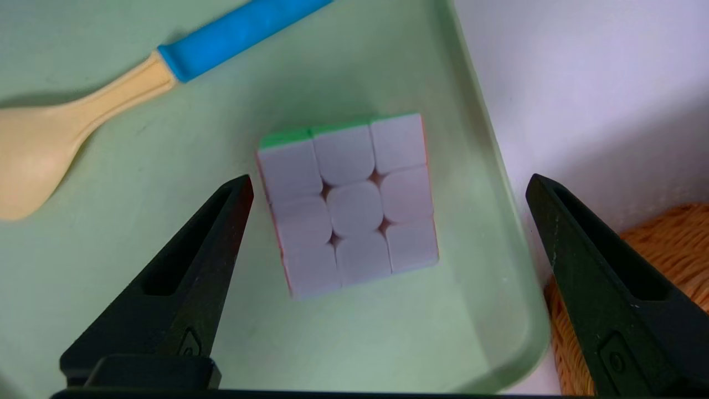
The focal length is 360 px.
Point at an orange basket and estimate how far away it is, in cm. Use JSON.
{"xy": [664, 243], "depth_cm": 20.4}
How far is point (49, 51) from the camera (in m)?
0.139
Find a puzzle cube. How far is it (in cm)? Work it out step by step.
Pixel: (349, 210)
Opposite edges: (273, 219), (429, 185)
Apparent size = sqrt((429 - 273)^2 + (219 - 185)^2) = 160 px
True size: about 5.4 cm
Depth = focal length * true size / apparent size = 360 * 5.4 / 160 = 12.2 cm
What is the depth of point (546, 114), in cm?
19.8
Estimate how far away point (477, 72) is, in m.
0.183
